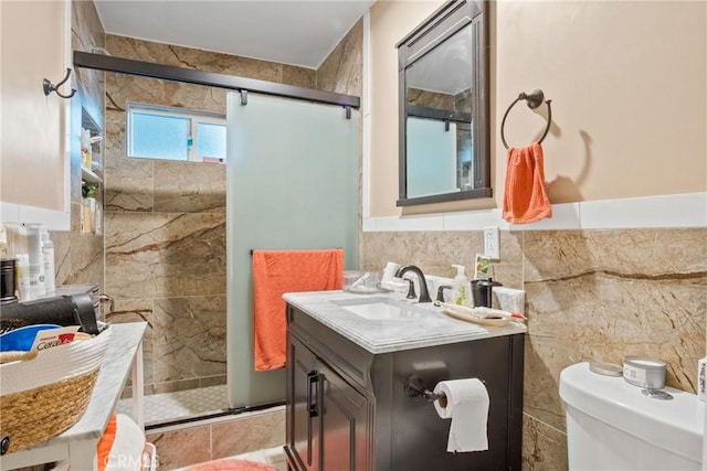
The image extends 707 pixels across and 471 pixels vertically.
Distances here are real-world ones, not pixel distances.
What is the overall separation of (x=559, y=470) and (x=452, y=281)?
0.67 meters

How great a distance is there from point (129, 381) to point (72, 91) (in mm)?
1878

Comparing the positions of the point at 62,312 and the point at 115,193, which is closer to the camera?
the point at 62,312

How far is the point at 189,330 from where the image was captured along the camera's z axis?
270cm

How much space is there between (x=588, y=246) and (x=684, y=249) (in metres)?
0.21

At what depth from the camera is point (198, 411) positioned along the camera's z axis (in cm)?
221

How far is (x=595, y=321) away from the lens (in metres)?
0.99

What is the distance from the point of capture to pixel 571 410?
84 cm

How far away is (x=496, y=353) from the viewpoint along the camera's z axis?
1139mm

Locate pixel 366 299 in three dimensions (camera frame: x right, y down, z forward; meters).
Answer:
(0.06, 0.29, 1.69)

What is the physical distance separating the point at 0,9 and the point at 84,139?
3.33 feet

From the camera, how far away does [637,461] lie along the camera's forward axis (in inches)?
28.0

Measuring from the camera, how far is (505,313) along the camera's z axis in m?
1.15

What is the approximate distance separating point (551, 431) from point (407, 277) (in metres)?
0.77

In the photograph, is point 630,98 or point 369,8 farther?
point 369,8

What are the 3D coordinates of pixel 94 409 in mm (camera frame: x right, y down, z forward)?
(-494, 333, 708)

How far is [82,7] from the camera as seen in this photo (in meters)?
1.88

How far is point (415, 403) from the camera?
40.3 inches

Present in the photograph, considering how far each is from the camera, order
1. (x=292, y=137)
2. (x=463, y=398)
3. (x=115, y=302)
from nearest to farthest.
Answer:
(x=463, y=398) < (x=292, y=137) < (x=115, y=302)

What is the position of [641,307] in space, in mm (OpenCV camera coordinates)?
(692, 173, 894)

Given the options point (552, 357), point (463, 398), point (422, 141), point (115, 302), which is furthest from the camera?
point (115, 302)

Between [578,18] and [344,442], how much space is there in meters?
1.45

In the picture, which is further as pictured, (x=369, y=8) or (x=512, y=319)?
(x=369, y=8)
